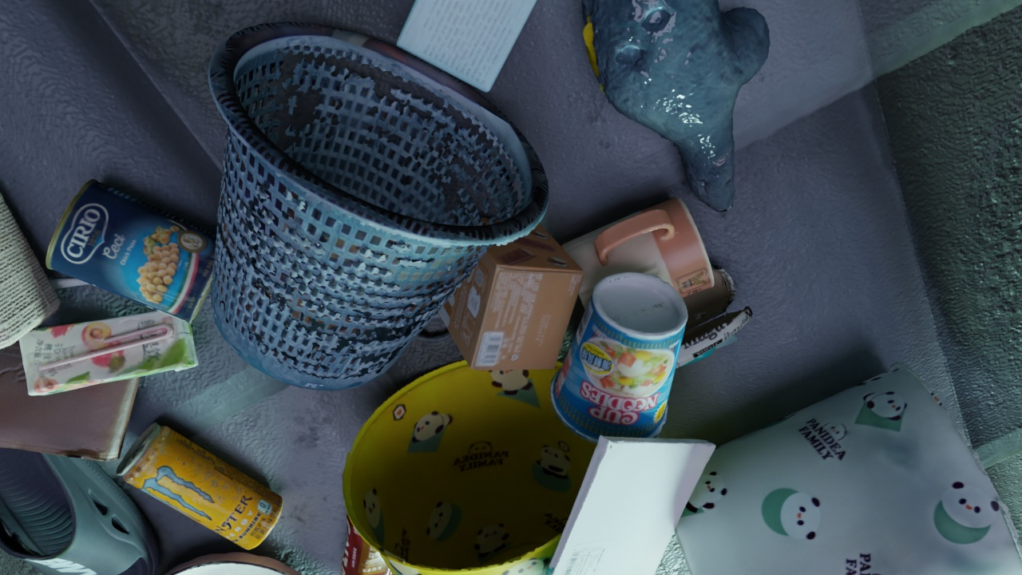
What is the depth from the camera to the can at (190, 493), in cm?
69.5
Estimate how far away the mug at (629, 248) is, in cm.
60.3
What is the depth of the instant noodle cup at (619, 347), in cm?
56.3
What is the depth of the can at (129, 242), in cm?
57.2
